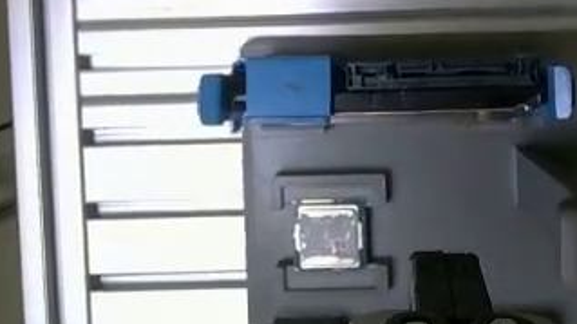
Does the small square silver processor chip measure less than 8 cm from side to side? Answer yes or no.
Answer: Yes.
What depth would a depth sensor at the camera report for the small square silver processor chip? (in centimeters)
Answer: About 36.3 cm.
